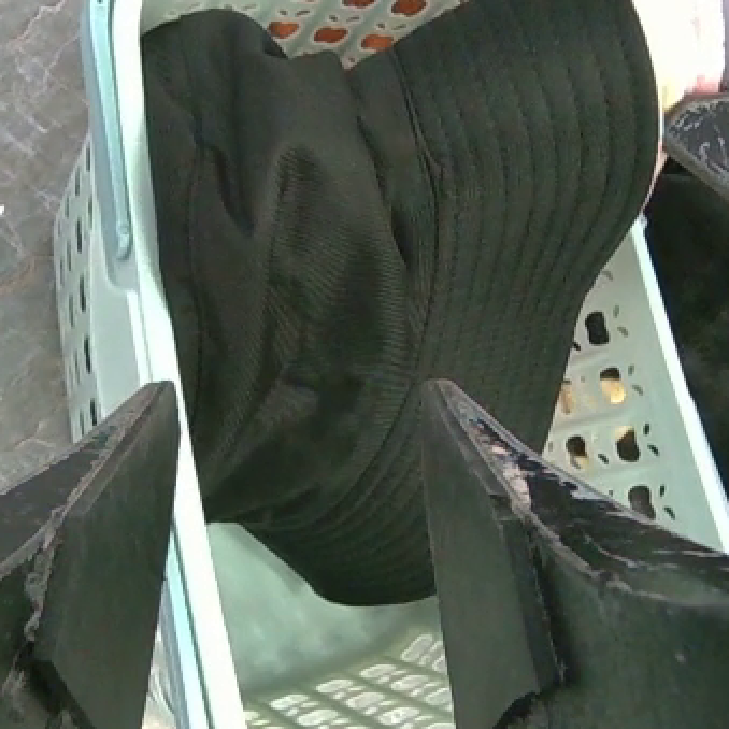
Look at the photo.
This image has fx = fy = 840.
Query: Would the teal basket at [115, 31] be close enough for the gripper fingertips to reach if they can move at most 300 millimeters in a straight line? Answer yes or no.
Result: Yes
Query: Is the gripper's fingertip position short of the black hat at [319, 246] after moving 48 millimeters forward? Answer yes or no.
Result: Yes
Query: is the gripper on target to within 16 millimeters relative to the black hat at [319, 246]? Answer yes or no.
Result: No
